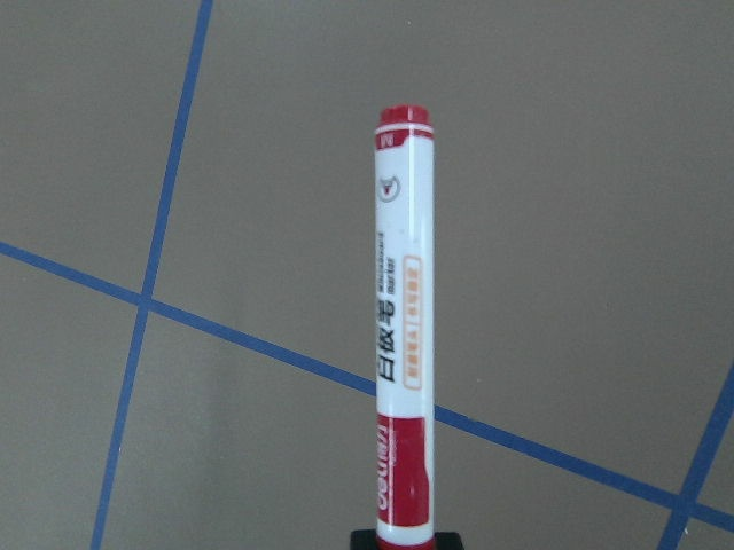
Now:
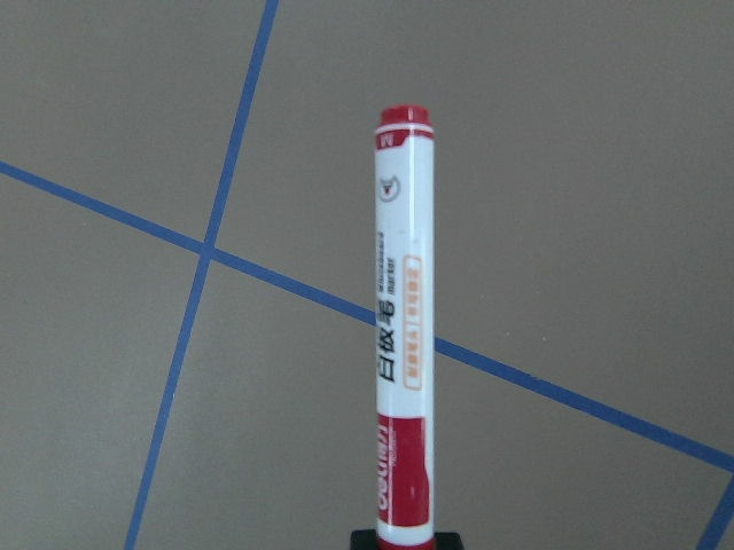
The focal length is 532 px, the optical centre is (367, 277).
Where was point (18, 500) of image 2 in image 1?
out of view
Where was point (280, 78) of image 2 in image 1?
[207, 126]
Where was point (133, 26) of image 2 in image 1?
[61, 78]
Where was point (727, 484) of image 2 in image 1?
[667, 519]
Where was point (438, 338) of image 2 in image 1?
hidden
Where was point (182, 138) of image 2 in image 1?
[115, 188]
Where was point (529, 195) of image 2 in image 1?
[457, 237]
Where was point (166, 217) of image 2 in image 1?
[103, 268]
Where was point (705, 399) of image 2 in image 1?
[642, 436]
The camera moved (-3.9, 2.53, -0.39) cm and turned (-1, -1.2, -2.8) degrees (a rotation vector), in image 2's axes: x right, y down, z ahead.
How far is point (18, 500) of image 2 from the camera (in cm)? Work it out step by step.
Same point in image 1: out of view, so can't triangulate
Depth by eye ≈ 52.3 cm
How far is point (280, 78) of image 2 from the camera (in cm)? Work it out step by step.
Same point in image 1: (207, 126)
Lens distortion: small
With the camera's turn undone = (207, 126) rotated by (1, 1.2, 2.8) degrees = (226, 109)
Disparity in x = 226 - 280 = -54 px
Pixels from centre = 226 - 367 = -141 px
Depth = (focal length * move right - pixels from centre * move ahead) / disparity = (532 * (-3.9) - (-141) * (-0.39)) / (-54) = (-2074.8 - 54.99) / (-54) = -2129.79 / (-54) = 39.4 cm
